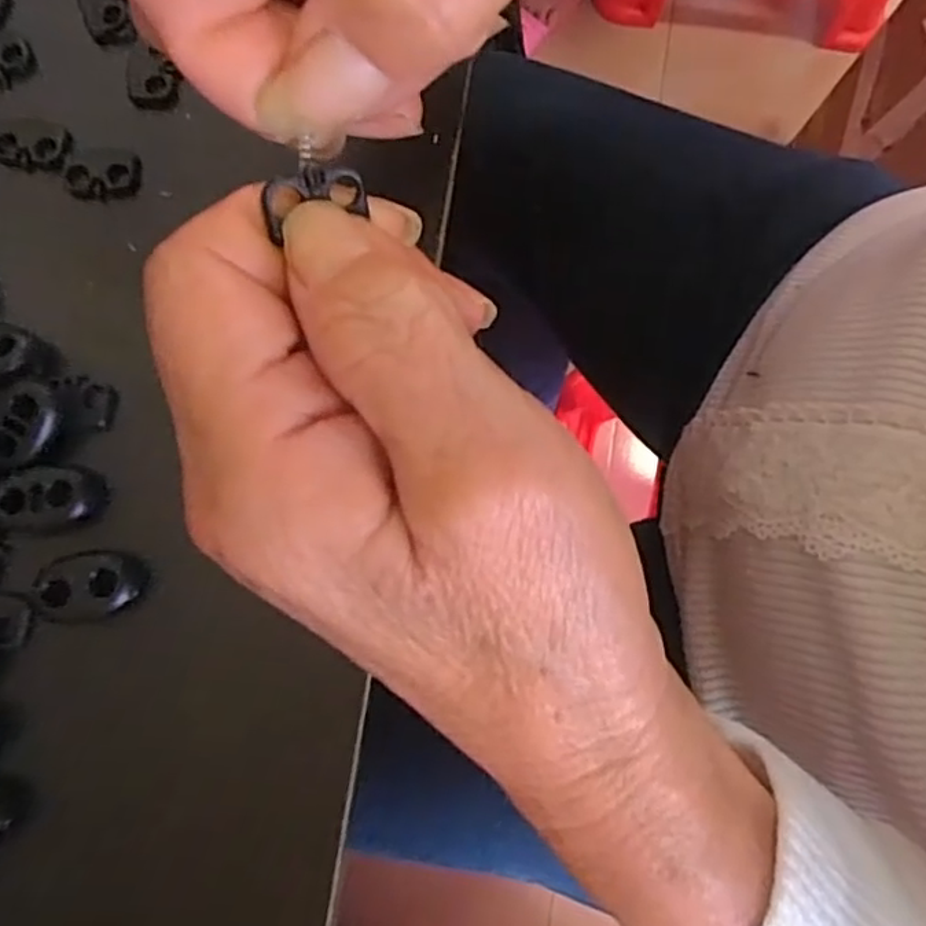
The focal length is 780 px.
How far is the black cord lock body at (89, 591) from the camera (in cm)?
17.3
